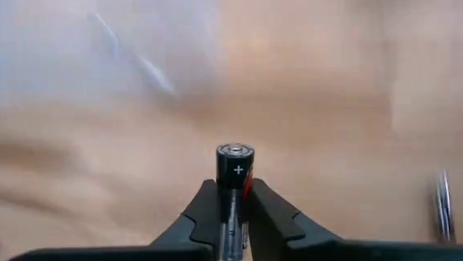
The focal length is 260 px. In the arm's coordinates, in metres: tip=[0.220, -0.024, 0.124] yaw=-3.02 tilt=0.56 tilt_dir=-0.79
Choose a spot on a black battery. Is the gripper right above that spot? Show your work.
Black battery: at (234, 163)
Spot straight below the gripper: (275, 179)
Gap right in the picture ≈ 0.007 m (measured parallel to the ground, though from here the point appears left of the landing spot)
Gap up in the picture ≈ 0.012 m
Picture right, in the arm's axes = (cos(yaw), sin(yaw)) = (cos(-3.02), sin(-3.02)) = (-0.993, -0.121)
Picture up, in the arm's axes = (-sin(yaw), cos(yaw)) = (0.121, -0.993)
Move = gap right · picture right + gap up · picture up = 0.007 · (-0.993, -0.121) + 0.012 · (0.121, -0.993) = (-0.005, -0.013) m
New position = tip + move = (0.220, -0.024) + (-0.005, -0.013) = (0.215, -0.037) m
Distance to move = √((-0.005)² + (-0.013)²) = 0.014 m
Lined up (within 0.02 m)? 0.014 < 0.02, so yes
